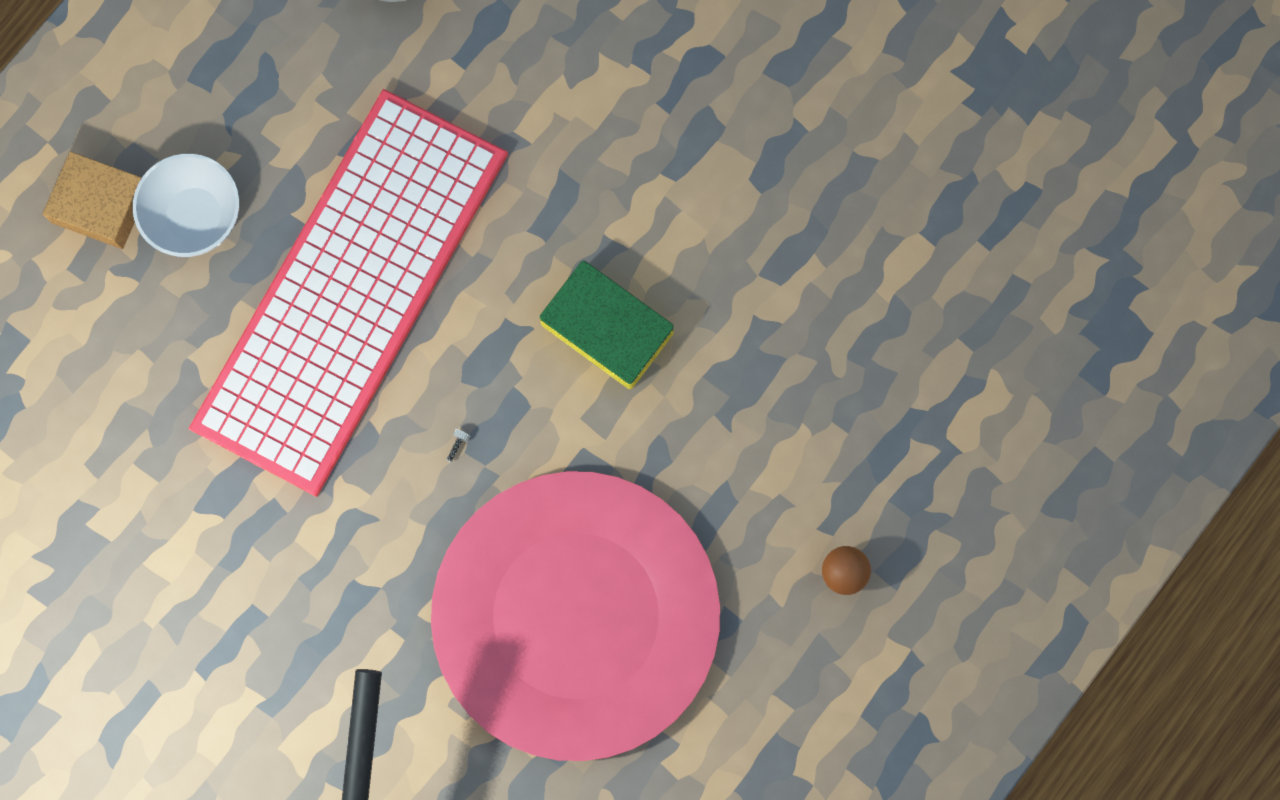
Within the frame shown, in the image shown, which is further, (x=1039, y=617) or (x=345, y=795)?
(x=1039, y=617)

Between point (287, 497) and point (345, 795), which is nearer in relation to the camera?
point (345, 795)

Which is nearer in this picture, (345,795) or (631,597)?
(345,795)

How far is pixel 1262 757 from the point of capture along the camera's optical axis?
2658 mm

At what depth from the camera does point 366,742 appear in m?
1.71

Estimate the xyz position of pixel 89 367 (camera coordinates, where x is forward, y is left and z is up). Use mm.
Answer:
(1907, 497, 29)

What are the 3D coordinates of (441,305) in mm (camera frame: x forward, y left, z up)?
(1915, 180, 86)

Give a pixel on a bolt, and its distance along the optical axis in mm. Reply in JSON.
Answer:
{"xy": [457, 443], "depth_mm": 1882}

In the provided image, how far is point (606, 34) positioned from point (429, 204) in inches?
9.14

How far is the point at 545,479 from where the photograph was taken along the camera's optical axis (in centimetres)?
187.0

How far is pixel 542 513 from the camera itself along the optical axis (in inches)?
73.58

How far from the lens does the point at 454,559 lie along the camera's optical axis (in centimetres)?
185.8

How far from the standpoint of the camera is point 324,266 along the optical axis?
1905 mm

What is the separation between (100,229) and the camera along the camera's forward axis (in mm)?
1897

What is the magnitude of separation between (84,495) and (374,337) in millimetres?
294

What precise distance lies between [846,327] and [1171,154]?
0.34 metres

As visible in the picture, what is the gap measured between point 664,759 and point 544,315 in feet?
1.33

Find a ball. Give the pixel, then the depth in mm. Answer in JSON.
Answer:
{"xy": [846, 570], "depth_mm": 1826}

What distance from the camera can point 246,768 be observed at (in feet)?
6.04
